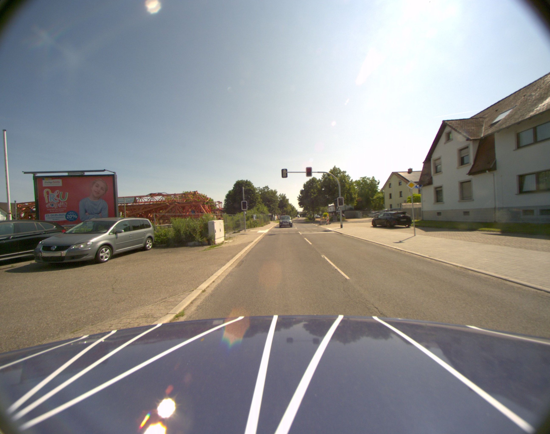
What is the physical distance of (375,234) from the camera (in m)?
15.1

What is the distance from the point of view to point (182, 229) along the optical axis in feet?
35.2

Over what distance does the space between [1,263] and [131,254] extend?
3.61 meters

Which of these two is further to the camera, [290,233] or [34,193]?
[290,233]

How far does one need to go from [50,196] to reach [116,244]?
21.3ft

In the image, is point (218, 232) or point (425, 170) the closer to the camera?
point (218, 232)

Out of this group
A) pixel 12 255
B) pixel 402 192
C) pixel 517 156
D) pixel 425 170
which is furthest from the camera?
pixel 402 192

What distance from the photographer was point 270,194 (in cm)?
7519

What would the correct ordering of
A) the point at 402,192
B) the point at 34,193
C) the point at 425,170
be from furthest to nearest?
the point at 402,192
the point at 425,170
the point at 34,193

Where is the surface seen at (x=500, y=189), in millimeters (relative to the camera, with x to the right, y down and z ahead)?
(16555, -2184, 14264)

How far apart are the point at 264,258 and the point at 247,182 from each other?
61.1 metres

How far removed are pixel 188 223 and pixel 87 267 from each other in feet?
15.9

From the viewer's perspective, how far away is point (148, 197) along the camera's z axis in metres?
15.9

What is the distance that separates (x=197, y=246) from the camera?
11031mm

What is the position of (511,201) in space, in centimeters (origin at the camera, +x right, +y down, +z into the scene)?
(1650, -123, 1353)

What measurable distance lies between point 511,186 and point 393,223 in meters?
7.53

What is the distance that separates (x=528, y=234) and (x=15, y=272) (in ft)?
71.5

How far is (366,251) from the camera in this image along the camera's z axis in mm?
8768

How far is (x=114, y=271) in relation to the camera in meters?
6.38

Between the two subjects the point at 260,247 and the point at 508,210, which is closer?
the point at 260,247

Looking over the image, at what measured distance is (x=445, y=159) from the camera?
19297 mm

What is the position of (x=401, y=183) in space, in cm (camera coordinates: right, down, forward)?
(3063, -870, 4697)

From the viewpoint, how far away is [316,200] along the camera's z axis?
149ft
